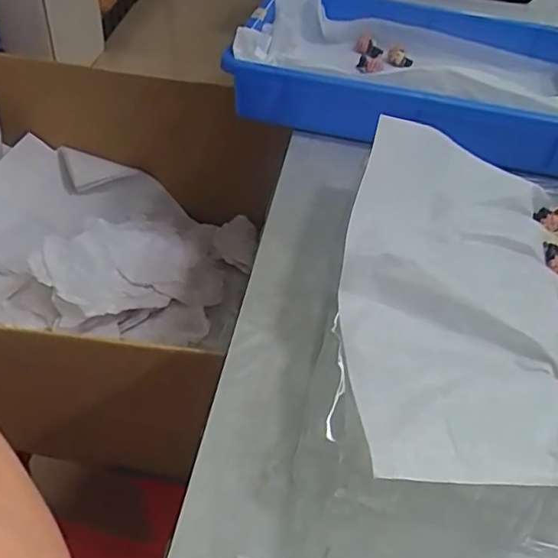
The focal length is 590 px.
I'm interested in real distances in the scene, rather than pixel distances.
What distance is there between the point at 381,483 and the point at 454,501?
0.04 m

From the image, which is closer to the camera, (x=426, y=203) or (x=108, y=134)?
(x=426, y=203)

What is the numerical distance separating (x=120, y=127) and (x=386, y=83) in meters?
0.41

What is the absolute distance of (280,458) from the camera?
1.015 feet

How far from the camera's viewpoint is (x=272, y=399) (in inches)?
13.10

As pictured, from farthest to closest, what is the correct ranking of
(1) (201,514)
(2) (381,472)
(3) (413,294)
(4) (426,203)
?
(4) (426,203) > (3) (413,294) > (1) (201,514) > (2) (381,472)

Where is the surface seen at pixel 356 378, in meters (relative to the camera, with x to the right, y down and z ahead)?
(0.037, 0.048, 0.285)

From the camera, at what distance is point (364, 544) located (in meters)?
0.28

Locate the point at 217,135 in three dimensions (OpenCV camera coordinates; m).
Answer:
(-0.073, -0.171, 0.708)

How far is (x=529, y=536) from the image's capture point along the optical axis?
286mm

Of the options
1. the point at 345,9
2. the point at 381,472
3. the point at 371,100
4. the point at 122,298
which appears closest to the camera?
the point at 381,472

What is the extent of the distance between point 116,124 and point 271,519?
62.3 centimetres

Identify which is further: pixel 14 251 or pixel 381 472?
pixel 14 251

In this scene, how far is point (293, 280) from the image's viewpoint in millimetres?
417

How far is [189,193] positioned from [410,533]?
60.7 cm

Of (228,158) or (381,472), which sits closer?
(381,472)

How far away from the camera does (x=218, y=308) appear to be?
0.67m

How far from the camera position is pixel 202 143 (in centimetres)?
73.1

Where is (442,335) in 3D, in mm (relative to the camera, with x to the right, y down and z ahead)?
(91, 31, 327)

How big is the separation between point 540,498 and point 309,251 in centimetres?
22.0

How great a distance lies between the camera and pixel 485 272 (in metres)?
0.35

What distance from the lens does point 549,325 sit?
1.100ft

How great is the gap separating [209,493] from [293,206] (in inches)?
9.66
